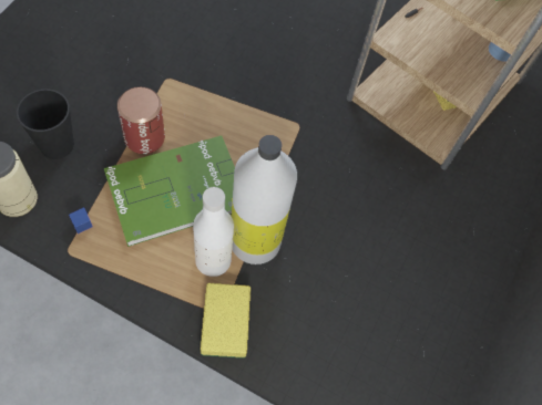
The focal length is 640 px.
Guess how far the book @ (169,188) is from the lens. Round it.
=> approximately 1.11 m
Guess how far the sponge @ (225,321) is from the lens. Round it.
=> approximately 1.00 m
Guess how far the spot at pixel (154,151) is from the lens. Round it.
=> approximately 1.15 m
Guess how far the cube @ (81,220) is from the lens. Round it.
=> approximately 1.06 m
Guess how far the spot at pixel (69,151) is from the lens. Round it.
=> approximately 1.14 m
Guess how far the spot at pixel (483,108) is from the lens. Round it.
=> approximately 1.02 m
